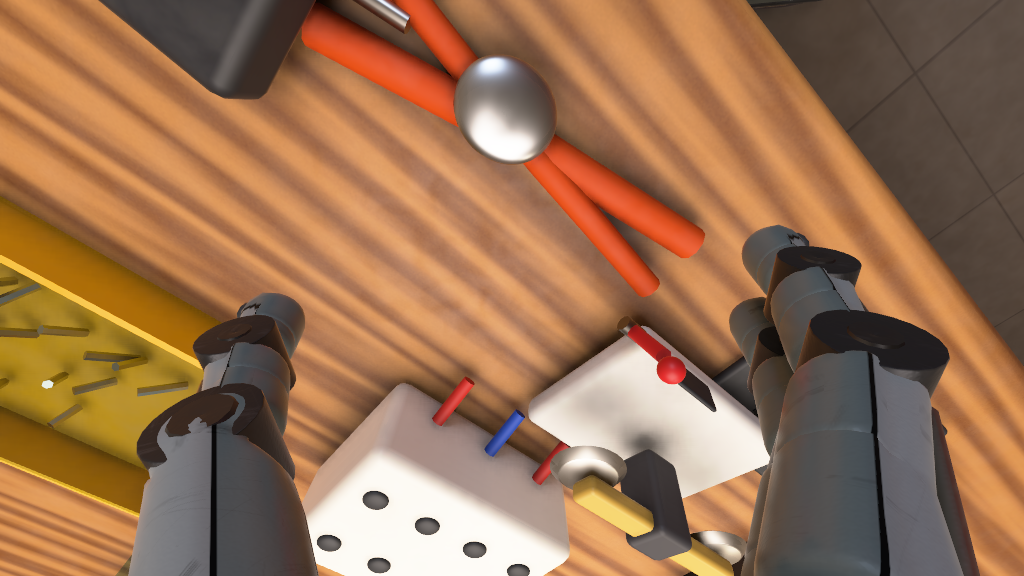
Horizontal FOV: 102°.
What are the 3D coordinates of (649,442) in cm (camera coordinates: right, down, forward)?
(16.7, 18.7, 50.7)

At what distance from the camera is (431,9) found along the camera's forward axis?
12.77 inches

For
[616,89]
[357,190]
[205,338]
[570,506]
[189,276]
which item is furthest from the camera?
[570,506]

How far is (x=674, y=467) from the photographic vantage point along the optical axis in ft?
1.589

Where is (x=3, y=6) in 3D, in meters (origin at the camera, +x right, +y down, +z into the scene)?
(-0.418, -0.232, 0.344)

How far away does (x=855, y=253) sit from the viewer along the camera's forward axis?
441 millimetres

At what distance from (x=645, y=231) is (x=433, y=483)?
1.106 feet

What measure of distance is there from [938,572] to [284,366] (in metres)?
0.115

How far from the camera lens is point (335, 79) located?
368 mm

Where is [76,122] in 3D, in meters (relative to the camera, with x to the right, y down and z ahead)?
(-0.401, -0.153, 0.385)

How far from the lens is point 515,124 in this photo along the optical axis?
1.105 ft

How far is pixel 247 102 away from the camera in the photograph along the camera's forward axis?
1.236 ft

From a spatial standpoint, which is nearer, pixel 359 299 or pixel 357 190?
pixel 357 190

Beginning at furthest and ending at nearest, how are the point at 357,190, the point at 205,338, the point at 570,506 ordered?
the point at 570,506
the point at 357,190
the point at 205,338

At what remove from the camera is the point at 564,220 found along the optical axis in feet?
1.398

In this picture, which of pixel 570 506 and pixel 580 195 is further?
pixel 570 506

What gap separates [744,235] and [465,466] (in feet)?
1.297

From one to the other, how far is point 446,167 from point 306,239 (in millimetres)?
169

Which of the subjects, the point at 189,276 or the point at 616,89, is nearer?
the point at 616,89

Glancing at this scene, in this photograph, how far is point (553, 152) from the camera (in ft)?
1.192

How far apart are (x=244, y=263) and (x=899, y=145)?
146.9cm

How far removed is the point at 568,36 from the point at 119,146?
42.8cm

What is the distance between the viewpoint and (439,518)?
460 millimetres
